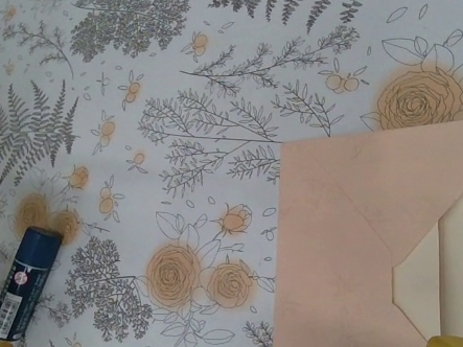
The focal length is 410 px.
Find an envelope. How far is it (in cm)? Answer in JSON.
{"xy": [414, 228], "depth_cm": 20.2}
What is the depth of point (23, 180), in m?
0.348
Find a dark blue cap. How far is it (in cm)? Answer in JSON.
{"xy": [40, 244], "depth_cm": 29.6}
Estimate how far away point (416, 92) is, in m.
0.217
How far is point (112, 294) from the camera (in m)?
0.281
